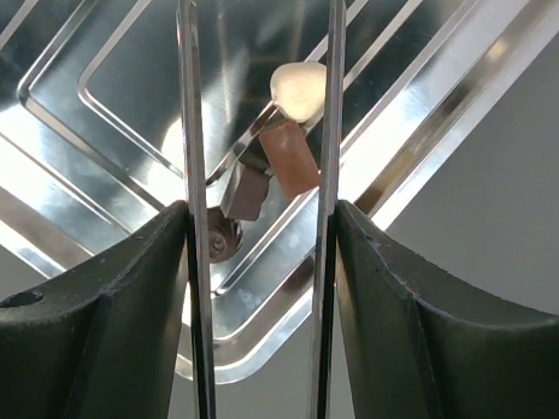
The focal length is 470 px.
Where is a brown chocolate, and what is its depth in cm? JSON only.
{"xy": [290, 159], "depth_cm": 23.7}
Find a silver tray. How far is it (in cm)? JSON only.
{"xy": [34, 94], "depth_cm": 24.5}
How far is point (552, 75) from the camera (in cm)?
25.4
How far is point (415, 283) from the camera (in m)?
0.084
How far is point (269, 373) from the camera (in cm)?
27.1
